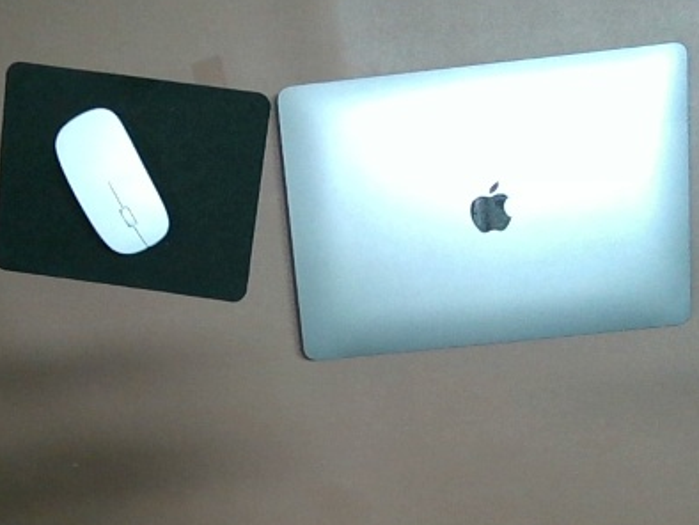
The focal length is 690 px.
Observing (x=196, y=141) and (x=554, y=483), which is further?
(x=554, y=483)

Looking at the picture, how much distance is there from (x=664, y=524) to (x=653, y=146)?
1.007 ft

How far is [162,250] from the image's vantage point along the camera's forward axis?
533 millimetres

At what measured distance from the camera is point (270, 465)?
1.817ft

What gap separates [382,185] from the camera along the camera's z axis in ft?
1.769

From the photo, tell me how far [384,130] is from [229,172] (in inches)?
4.79

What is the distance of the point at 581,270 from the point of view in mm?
556

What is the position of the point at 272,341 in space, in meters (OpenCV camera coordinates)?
(-0.062, 0.064, 0.546)

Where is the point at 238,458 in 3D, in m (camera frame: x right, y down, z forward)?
(-0.092, 0.162, 0.551)

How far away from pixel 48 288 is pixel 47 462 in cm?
14.7

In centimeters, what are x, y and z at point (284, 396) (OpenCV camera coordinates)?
(-5.3, 10.9, 55.0)

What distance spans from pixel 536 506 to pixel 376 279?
0.766 feet

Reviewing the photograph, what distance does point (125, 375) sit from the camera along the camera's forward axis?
1.768ft

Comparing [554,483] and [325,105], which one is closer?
[325,105]

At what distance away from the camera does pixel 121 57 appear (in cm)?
52.1

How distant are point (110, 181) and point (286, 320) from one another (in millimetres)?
171

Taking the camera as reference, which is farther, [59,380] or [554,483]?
[554,483]

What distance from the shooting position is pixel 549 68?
1.786 feet

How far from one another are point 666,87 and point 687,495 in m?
0.326

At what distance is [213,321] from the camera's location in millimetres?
541

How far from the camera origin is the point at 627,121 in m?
0.551
